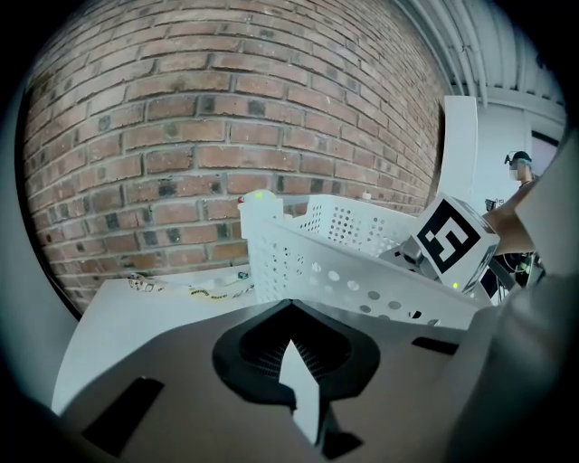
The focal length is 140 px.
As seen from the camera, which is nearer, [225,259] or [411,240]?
[411,240]

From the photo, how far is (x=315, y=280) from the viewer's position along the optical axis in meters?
0.111

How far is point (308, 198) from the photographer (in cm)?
27.4

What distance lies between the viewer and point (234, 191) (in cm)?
29.7

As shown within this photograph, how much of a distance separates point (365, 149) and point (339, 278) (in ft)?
1.621

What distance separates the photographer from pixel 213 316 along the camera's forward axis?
8.89 inches

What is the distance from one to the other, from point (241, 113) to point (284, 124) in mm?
103

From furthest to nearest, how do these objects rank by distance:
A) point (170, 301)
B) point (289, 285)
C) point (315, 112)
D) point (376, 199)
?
1. point (376, 199)
2. point (315, 112)
3. point (170, 301)
4. point (289, 285)

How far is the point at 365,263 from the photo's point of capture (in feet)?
0.248

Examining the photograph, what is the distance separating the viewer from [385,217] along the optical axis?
0.835 ft

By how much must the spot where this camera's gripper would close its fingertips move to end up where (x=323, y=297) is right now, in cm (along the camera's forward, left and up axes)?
(0.2, -2.2, -0.2)

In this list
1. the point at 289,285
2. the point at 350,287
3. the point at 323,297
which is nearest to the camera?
the point at 350,287

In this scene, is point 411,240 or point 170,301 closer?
point 411,240

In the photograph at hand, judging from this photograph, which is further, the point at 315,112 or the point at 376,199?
the point at 376,199

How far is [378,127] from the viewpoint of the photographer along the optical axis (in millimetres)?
371

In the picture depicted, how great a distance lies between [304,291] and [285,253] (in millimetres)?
42

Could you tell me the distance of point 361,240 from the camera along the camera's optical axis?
29.9cm

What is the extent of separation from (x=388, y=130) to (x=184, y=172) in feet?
2.293

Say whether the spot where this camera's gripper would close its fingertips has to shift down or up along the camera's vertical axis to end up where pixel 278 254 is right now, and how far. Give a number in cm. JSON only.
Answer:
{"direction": "up", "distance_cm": 3.2}

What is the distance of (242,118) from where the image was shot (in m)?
0.235

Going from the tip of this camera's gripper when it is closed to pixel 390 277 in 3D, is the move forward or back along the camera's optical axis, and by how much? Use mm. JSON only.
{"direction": "back", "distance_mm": 42}

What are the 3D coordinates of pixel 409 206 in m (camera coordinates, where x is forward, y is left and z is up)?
(0.689, -0.756, 0.174)

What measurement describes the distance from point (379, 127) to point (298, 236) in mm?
573

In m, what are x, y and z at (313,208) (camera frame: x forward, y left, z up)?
(0.298, -0.054, 0.057)

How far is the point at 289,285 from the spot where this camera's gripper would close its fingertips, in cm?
3.3

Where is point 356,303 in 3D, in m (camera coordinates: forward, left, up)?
(0.091, -0.051, -0.052)

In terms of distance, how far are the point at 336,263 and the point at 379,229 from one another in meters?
0.246
